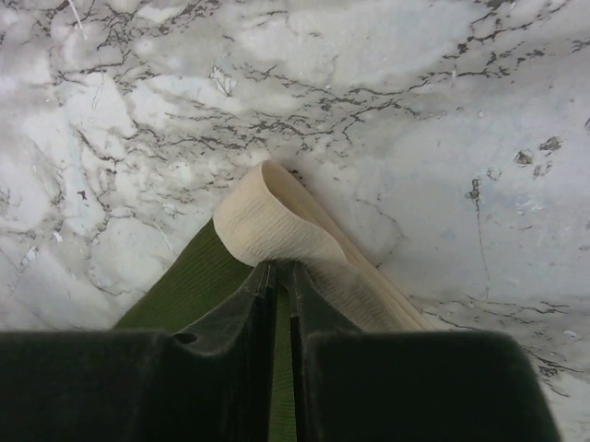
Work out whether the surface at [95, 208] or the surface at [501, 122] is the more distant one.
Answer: the surface at [95, 208]
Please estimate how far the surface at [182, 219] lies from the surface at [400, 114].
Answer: about 110 millimeters
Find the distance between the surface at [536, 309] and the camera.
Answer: about 122 millimeters
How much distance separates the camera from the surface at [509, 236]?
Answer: about 117 millimeters
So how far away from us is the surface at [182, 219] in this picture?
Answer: about 174 millimeters
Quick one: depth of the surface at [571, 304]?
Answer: about 117 millimeters
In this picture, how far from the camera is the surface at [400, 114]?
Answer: about 117 millimeters
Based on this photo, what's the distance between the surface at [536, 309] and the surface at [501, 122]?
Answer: about 65 millimeters
